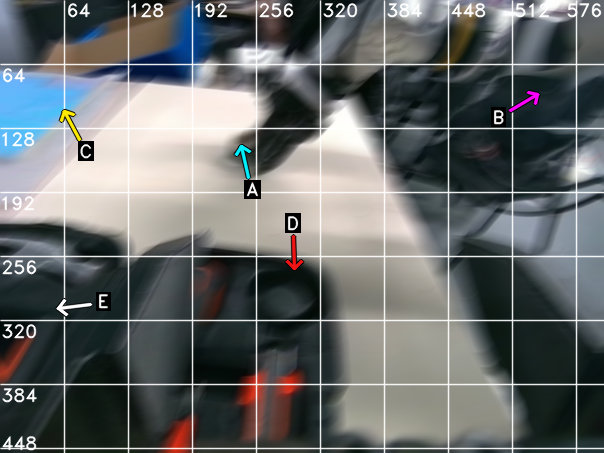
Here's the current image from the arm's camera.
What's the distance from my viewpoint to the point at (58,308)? about 216 millimetres
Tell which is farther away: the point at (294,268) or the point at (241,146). the point at (241,146)
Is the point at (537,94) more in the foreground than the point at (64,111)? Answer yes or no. yes
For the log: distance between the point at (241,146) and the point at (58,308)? about 277 millimetres
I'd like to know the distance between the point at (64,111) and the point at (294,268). about 417 millimetres
